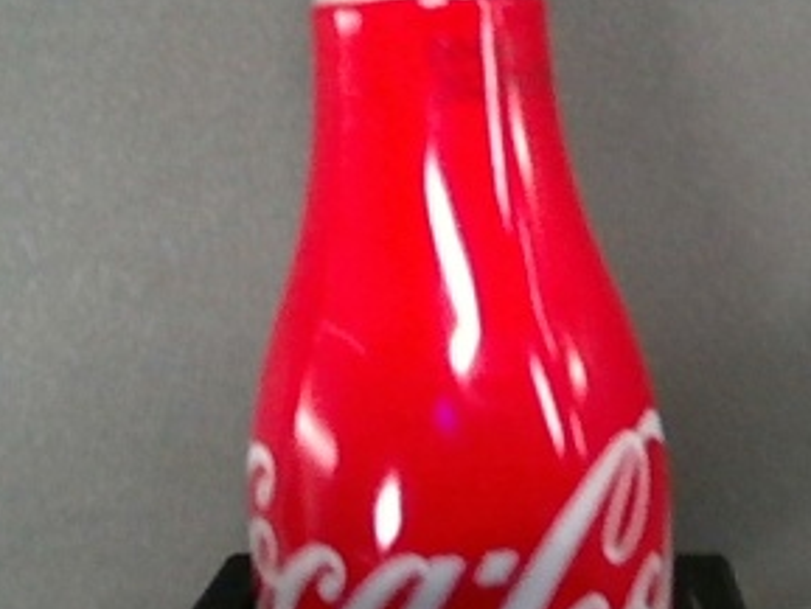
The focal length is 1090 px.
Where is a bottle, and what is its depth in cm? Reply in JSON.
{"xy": [458, 467], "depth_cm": 11.3}
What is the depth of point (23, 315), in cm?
15.4
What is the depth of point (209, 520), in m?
0.159
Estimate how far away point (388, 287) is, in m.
0.115
